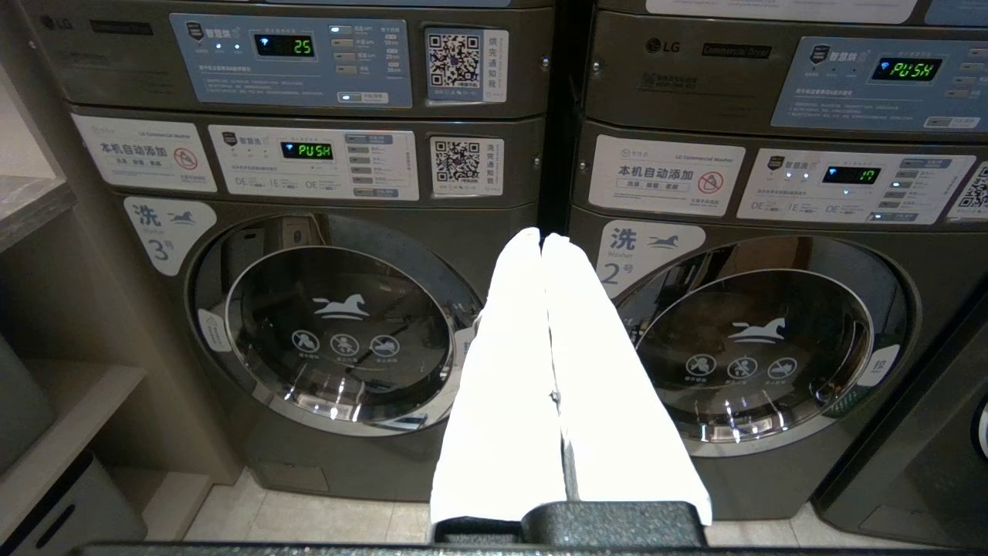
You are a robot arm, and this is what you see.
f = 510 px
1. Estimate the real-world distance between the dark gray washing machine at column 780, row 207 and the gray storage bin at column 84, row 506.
1.365 m.
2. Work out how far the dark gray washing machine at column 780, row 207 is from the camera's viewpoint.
0.691 m.
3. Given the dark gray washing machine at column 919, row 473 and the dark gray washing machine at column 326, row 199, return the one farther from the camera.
The dark gray washing machine at column 919, row 473.
